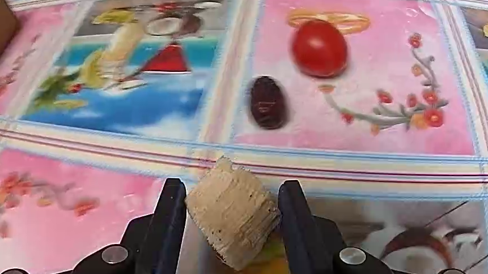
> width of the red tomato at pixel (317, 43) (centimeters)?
3.0 cm
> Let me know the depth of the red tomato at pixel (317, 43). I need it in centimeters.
17.2 cm
